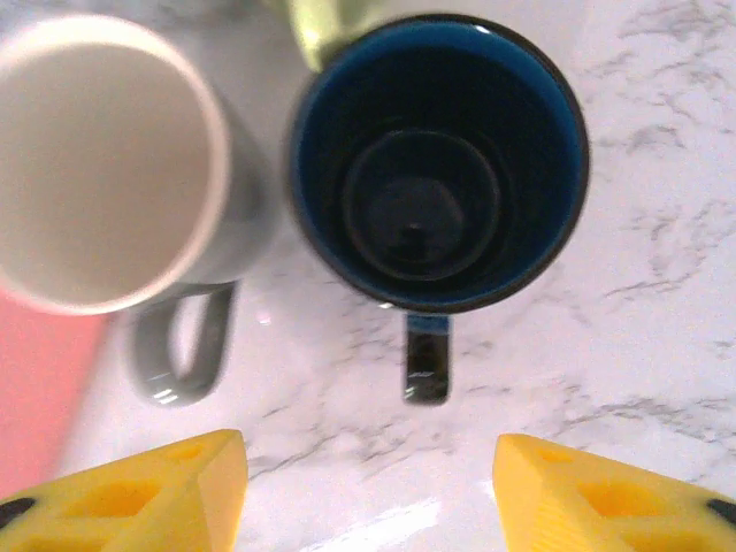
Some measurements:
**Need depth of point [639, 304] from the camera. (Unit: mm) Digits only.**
211

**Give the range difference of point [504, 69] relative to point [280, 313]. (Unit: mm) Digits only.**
-77

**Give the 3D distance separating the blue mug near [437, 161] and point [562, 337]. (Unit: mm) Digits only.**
102

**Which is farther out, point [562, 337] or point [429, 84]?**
point [562, 337]

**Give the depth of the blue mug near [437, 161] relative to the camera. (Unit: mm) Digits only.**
211

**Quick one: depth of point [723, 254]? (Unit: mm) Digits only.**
209

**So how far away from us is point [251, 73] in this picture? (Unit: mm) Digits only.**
222

